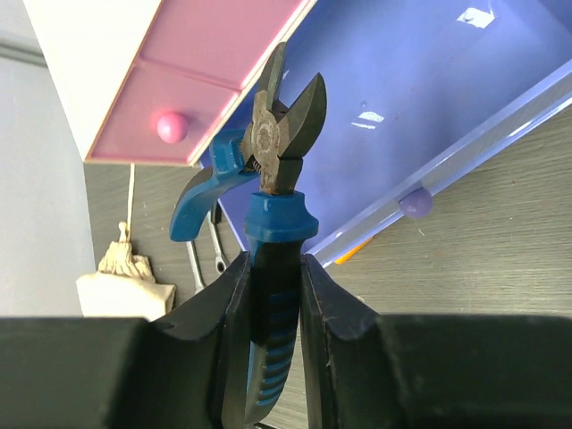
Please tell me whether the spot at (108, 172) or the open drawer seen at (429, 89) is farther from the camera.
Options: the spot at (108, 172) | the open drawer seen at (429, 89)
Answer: the spot at (108, 172)
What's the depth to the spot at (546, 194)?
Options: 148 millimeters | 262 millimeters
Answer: 262 millimeters
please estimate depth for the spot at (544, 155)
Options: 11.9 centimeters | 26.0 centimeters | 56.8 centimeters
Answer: 26.0 centimeters
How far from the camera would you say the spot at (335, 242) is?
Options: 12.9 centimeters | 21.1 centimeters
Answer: 21.1 centimeters
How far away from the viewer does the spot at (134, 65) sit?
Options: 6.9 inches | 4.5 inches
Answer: 6.9 inches
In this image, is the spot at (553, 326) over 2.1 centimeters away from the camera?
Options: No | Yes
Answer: Yes
